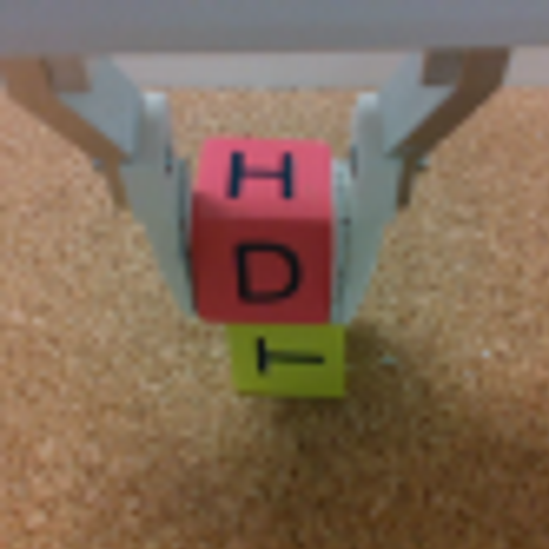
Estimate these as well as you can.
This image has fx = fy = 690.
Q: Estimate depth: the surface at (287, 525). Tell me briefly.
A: Approximately 186 millimetres.
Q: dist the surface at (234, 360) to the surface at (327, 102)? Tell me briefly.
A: Best guess: 206 millimetres.
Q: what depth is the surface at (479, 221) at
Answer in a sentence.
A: The camera is 288 millimetres from the surface at (479, 221).
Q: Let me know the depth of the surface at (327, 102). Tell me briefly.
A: About 373 millimetres from the camera.
